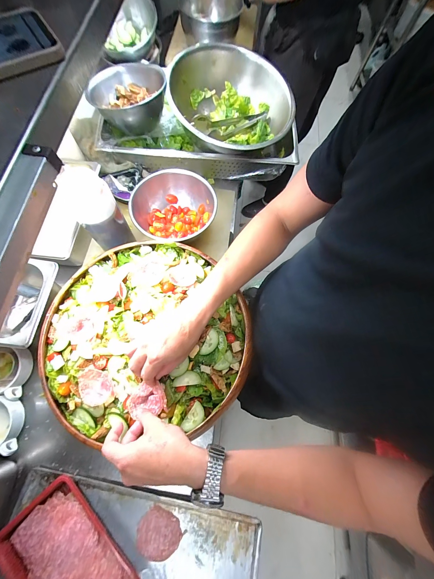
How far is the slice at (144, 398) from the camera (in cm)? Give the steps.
Edge pixels: (126, 401), (166, 401)
Physical size ≈ 6.4 cm
Size in the image = 166 − 126 = 40 px
Focal length ≈ 230 px
Distance = focal length × physical size ÷ size in the image = 230 × 6.4 ÷ 40 = 36.8 cm
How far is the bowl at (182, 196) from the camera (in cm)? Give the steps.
Edge pixels: (128, 205), (217, 205)
Physical size ≈ 21.6 cm
Size in the image = 217 − 128 = 89 px
Distance = focal length × physical size ÷ size in the image = 230 × 21.6 ÷ 89 = 55.8 cm
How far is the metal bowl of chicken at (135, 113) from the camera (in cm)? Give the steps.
Edge pixels: (85, 95), (164, 95)
Physical size ≈ 20.4 cm
Size in the image = 164 − 85 = 79 px
Distance = focal length × physical size ÷ size in the image = 230 × 20.4 ÷ 79 = 59.4 cm
